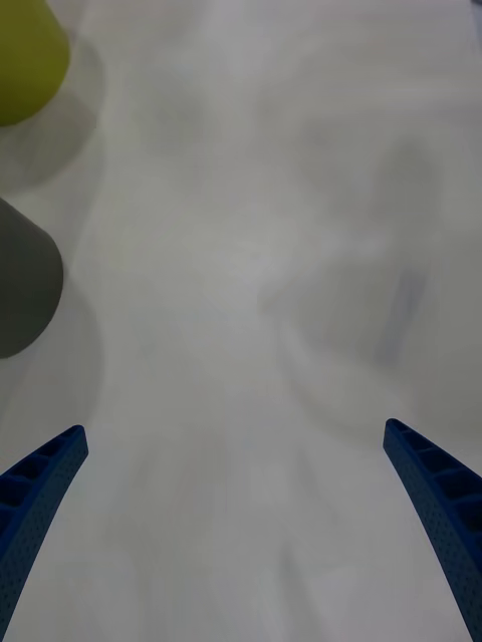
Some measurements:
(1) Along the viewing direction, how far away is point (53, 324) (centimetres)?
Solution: approx. 40.1 cm
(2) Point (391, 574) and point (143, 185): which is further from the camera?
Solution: point (143, 185)
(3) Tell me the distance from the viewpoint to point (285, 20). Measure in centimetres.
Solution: approx. 40.7 cm
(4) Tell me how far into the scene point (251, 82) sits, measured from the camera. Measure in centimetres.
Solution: approx. 40.2 cm
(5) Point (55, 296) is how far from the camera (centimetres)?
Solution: approx. 40.1 cm
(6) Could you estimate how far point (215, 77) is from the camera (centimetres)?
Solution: approx. 41.4 cm
